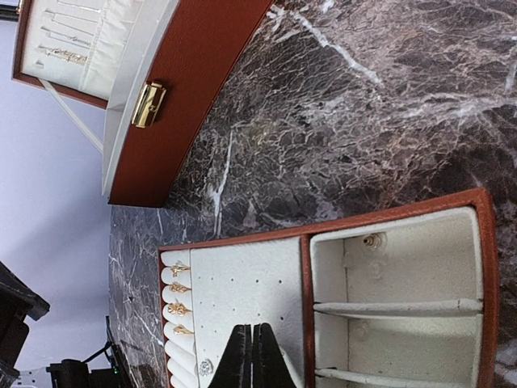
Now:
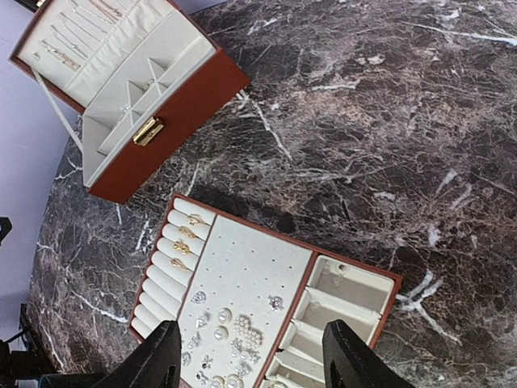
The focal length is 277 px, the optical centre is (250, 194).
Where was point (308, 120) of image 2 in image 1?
[394, 6]
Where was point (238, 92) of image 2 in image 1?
[268, 10]
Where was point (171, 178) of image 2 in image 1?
[203, 163]
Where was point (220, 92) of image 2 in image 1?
[237, 16]
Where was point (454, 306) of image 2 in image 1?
out of view
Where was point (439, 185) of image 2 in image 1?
out of view
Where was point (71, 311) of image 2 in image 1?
[136, 333]
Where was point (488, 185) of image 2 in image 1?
out of view
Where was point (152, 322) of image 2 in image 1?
[192, 381]
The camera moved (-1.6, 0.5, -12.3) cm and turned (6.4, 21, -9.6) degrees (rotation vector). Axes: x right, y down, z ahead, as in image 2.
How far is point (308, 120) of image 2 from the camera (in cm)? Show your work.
Match in image 1: (394, 6)
Lens distortion: too large to triangulate
Estimated depth ≈ 23.8 cm
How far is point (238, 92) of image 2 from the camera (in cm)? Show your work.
Match in image 1: (268, 10)
Lens distortion: too large to triangulate
Estimated depth ≈ 29.3 cm
